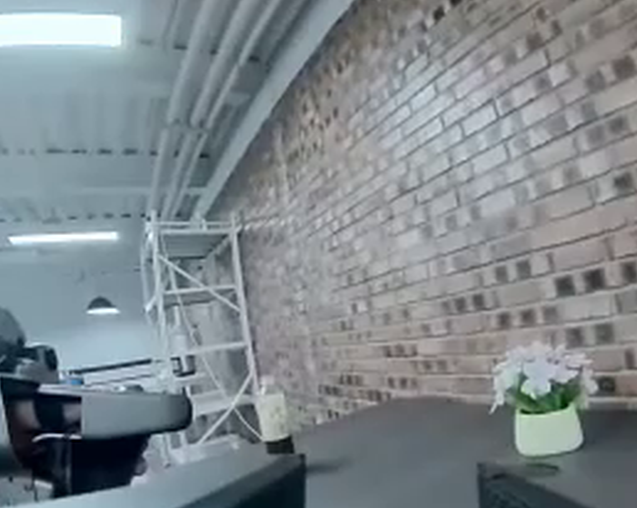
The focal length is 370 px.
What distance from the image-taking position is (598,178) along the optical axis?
2.113 ft

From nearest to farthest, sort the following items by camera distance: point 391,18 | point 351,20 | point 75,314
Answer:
point 391,18 < point 351,20 < point 75,314

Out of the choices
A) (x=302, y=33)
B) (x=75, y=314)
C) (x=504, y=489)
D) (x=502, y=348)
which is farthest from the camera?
(x=75, y=314)

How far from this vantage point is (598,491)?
359mm

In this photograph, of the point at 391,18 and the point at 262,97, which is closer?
the point at 391,18

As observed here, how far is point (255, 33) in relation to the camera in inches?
68.58

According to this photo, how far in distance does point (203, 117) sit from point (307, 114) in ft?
3.448

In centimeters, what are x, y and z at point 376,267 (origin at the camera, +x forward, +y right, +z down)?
(135.4, 21.2, 4.9)

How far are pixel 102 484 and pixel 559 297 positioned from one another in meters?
0.875

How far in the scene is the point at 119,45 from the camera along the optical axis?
1523 mm

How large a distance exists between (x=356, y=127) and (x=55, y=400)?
139.2 cm

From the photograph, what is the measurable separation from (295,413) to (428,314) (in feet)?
4.390

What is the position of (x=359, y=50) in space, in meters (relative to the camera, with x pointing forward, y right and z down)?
(1.410, 0.143, -0.827)

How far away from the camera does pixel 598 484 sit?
1.227 ft

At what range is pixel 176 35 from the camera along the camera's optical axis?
2215 mm

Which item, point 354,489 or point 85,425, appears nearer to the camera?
point 85,425

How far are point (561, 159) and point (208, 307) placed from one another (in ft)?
11.299

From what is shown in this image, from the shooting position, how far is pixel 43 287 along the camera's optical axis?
442.1 centimetres

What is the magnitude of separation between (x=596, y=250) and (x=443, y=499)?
0.594 m

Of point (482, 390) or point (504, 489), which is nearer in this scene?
point (504, 489)

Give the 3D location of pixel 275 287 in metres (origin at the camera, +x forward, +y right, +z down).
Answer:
(2.235, -0.261, 0.197)

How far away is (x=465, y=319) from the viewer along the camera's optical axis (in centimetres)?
99.0

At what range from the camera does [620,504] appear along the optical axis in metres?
0.314
